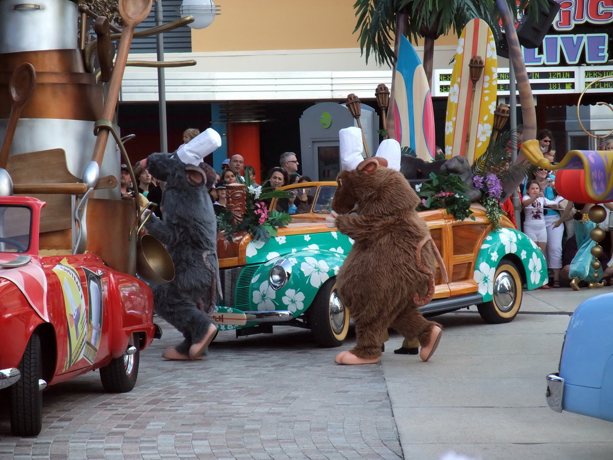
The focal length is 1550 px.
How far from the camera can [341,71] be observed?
36.4m

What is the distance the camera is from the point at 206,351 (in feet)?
47.2

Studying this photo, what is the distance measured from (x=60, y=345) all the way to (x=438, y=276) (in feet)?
25.4

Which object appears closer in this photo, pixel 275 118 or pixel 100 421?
pixel 100 421

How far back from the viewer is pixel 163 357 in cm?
1434

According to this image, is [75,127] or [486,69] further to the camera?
[486,69]

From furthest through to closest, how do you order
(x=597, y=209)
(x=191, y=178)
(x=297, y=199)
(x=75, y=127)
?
(x=297, y=199)
(x=191, y=178)
(x=75, y=127)
(x=597, y=209)

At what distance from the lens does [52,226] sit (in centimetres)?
1038

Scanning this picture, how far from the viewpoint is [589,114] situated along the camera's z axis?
105 feet

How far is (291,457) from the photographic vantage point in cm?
812

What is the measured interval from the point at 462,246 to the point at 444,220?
0.52 metres

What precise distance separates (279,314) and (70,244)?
3812mm

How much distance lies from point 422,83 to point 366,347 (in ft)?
24.4

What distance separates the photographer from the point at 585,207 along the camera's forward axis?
15.5 m

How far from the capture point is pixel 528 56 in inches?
1343

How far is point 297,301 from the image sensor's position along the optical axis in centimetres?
1415

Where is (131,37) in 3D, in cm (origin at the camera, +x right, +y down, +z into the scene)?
(-136, -150, 1208)

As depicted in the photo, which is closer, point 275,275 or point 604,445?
point 604,445

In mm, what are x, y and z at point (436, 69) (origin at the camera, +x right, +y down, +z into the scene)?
(2780, -3419, 33112)

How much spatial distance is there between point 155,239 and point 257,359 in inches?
87.8

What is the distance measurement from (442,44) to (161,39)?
58.8 feet

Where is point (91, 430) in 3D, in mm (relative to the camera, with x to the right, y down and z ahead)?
(-1278, 1193, 9238)

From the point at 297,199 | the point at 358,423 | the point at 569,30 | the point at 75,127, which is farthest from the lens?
the point at 569,30
